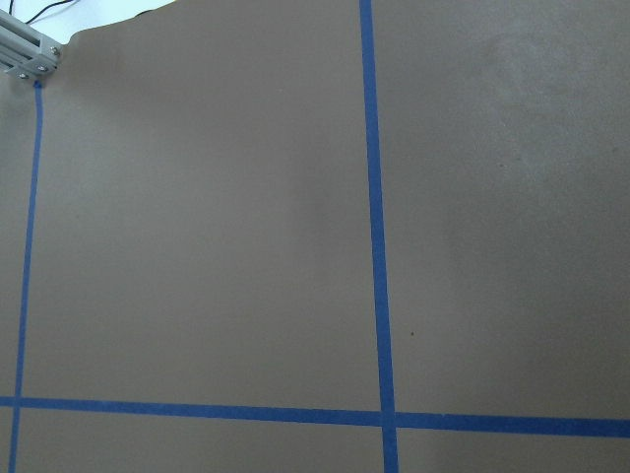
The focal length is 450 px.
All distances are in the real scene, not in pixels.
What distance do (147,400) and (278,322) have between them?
0.146 meters

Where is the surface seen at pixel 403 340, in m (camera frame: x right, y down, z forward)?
(0.061, 0.074, 0.317)

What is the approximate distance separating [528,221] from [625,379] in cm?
10.7

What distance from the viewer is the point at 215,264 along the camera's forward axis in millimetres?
393

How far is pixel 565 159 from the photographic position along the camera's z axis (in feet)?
0.962

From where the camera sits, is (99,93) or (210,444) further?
(99,93)

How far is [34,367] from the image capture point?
0.465 meters

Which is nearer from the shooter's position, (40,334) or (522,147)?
(522,147)

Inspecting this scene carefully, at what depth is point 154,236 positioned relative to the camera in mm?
428

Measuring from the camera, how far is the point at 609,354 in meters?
0.266

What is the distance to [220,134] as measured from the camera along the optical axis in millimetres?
415

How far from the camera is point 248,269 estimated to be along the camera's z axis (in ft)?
1.243

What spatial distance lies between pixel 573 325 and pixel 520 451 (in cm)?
8.4

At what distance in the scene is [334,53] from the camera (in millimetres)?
379

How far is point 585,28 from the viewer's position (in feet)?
0.989

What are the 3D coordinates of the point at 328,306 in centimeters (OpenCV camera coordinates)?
(1.0, 5.5, 34.4)

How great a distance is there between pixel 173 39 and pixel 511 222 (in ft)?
1.212

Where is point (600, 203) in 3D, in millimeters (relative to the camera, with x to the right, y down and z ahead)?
(177, -20, 281)

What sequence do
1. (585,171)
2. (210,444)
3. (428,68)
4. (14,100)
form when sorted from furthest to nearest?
(14,100), (210,444), (428,68), (585,171)

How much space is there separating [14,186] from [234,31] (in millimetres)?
324

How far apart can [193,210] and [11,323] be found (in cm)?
26.1

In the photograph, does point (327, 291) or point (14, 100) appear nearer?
point (327, 291)

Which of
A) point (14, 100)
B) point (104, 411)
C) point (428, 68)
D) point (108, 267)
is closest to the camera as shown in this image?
point (428, 68)
